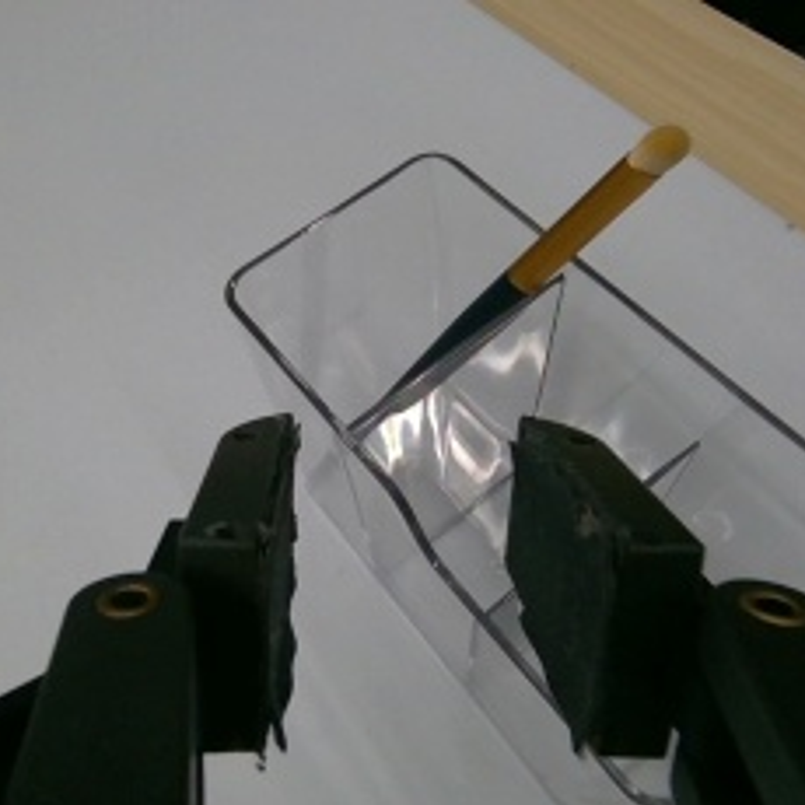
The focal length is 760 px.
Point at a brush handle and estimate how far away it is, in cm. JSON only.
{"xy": [659, 148], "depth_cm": 12.7}
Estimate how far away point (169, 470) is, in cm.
25.8
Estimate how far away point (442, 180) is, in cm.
17.5
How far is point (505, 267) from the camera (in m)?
0.176
